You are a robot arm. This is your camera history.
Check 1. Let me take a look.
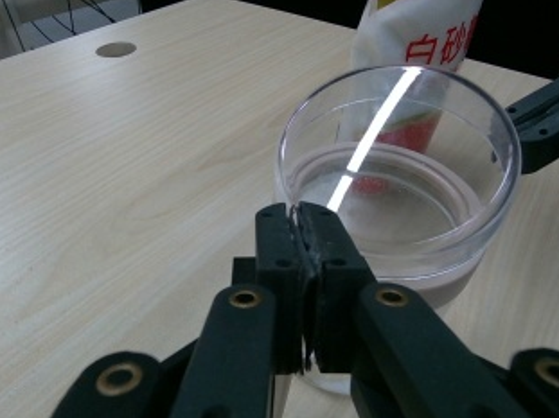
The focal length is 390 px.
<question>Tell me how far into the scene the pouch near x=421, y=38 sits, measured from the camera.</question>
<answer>21.2 centimeters</answer>
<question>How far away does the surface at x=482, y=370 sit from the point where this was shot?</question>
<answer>5.6 centimeters</answer>
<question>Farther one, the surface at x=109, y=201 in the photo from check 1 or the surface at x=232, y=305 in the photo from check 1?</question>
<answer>The surface at x=109, y=201 in the photo from check 1</answer>
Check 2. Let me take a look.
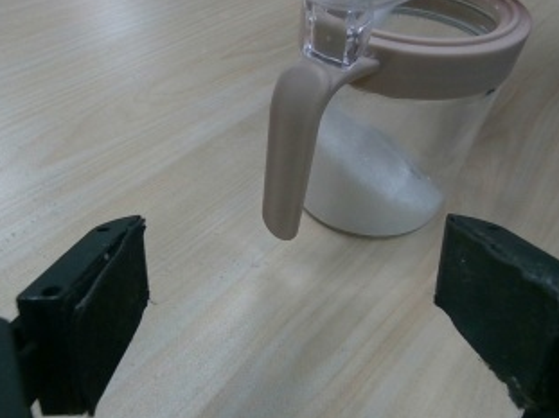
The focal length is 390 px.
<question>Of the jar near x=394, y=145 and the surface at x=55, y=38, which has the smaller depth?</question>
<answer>The jar near x=394, y=145</answer>
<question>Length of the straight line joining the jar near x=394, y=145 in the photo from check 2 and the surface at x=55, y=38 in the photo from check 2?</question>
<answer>31.6 centimeters</answer>
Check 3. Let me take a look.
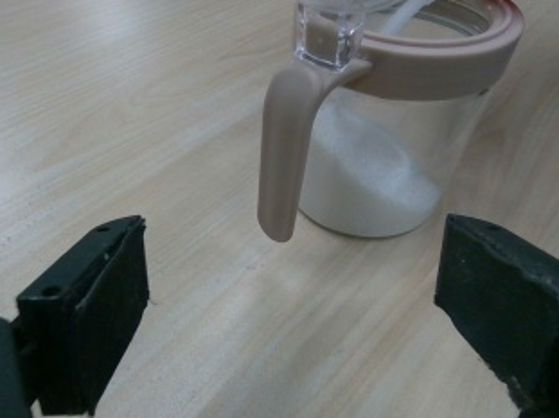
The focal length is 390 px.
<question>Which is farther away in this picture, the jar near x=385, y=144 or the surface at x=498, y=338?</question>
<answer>The jar near x=385, y=144</answer>
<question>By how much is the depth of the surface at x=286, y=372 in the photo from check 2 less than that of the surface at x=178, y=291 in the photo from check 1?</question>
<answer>8.5 centimeters</answer>
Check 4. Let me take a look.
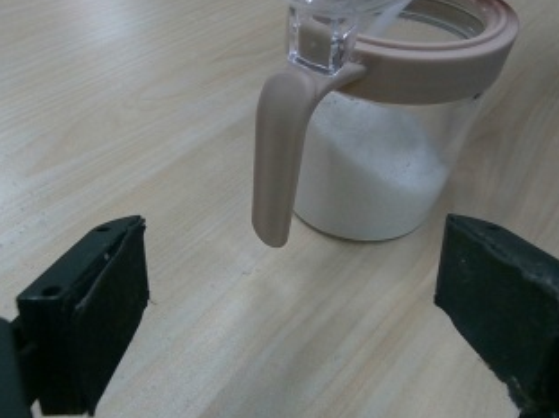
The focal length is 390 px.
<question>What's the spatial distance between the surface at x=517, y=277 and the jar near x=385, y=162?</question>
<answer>8.8 centimeters</answer>
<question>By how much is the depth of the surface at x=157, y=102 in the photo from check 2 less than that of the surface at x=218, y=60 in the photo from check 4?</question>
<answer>4.5 centimeters</answer>
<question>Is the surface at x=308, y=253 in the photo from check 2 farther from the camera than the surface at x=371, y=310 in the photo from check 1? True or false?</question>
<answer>True</answer>
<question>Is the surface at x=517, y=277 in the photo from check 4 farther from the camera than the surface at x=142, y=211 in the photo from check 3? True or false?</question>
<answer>False</answer>
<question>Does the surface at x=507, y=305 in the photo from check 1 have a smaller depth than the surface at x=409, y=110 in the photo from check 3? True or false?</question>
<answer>False</answer>
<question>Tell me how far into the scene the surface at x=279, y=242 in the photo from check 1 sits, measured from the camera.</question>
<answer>8.9 centimeters</answer>
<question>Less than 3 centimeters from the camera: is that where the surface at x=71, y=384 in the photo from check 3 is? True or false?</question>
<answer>False</answer>
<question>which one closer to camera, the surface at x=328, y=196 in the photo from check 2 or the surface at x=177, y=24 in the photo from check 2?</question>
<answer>The surface at x=328, y=196 in the photo from check 2</answer>
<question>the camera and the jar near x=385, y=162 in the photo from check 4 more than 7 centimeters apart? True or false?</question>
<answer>True</answer>
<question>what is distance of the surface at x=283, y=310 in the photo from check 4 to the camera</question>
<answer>16.4 centimeters</answer>
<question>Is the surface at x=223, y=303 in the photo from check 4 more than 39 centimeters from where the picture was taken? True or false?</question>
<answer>False</answer>
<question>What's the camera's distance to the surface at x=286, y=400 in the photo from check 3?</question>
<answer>14.0 centimeters</answer>
